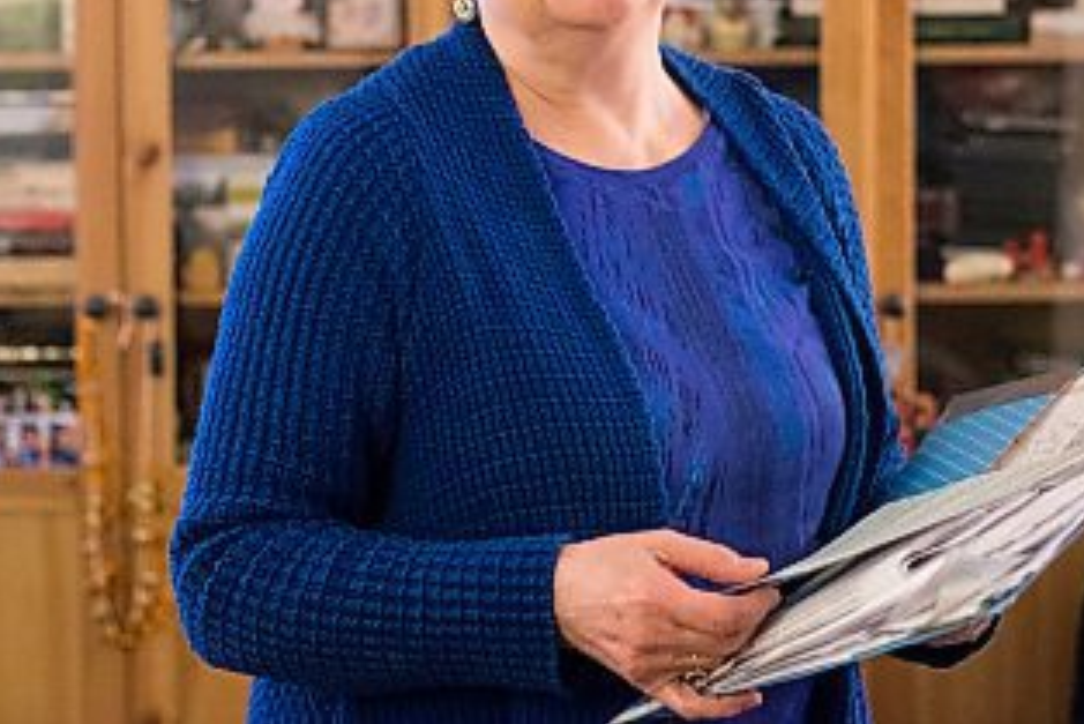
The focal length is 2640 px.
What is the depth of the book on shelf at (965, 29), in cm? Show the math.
Edge pixels: (915, 31), (1028, 27)
Physical size ≈ 15.1 cm
Apparent size = √((1028 − 915)² + (31 − 27)²) = 113 px
Depth = focal length × physical size / apparent size = 2640 × 15.1 / 113 = 352.8 cm
